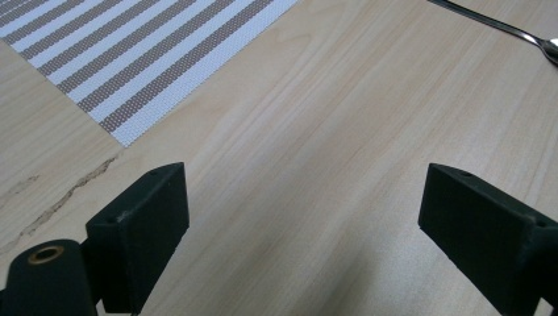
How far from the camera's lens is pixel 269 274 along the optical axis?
128 millimetres

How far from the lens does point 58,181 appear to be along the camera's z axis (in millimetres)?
150

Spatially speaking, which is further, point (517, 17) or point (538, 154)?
point (517, 17)

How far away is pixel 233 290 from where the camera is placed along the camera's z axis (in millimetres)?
125

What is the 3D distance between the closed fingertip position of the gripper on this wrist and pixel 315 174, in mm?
36

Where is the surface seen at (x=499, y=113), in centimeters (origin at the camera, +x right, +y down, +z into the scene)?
(12.6, -2.5, 16.2)

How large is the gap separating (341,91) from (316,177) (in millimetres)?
58

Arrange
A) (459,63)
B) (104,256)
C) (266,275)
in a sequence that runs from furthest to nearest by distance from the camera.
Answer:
(459,63) → (266,275) → (104,256)

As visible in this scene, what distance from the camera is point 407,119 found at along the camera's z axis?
0.162 metres

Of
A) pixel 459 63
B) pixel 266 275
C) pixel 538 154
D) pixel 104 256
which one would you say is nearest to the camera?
pixel 104 256

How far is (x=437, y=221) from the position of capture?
3.46 inches

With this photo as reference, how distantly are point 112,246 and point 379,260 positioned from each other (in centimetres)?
11.0

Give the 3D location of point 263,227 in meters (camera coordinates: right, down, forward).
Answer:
(-0.007, 0.033, 0.137)

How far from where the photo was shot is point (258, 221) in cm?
13.8

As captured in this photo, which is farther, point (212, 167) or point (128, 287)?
point (212, 167)

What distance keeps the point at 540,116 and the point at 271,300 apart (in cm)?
17.8

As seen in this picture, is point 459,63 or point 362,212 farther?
point 459,63

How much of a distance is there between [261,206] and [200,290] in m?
0.046

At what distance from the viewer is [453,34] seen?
0.191 metres

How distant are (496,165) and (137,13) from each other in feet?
0.819

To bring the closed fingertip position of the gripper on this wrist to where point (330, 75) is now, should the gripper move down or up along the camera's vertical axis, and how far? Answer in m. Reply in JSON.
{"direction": "up", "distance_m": 0.059}

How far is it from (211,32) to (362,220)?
0.157 meters

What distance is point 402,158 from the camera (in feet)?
0.497

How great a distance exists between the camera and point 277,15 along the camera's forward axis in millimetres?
202

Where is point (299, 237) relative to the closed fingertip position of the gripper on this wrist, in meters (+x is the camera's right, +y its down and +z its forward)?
(0.000, 0.030, 0.021)

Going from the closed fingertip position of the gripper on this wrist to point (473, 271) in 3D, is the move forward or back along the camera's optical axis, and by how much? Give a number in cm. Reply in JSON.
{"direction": "back", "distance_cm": 3.9}

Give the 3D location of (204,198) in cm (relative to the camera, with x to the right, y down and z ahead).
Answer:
(-3.8, 2.0, 14.4)
